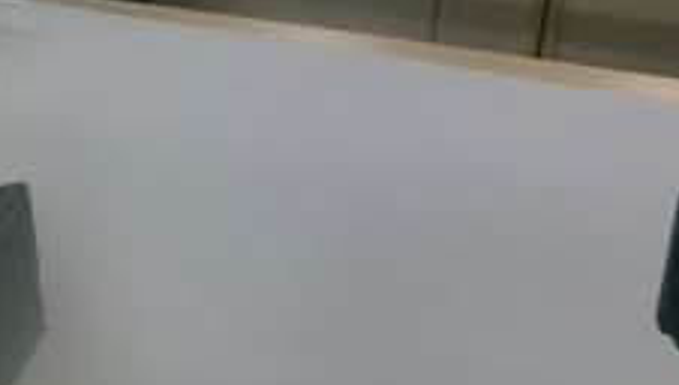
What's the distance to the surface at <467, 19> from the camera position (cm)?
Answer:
150.7 cm
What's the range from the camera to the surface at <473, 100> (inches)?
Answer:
16.1 in
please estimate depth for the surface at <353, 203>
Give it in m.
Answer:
0.306 m
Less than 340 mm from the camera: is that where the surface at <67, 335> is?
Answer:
Yes
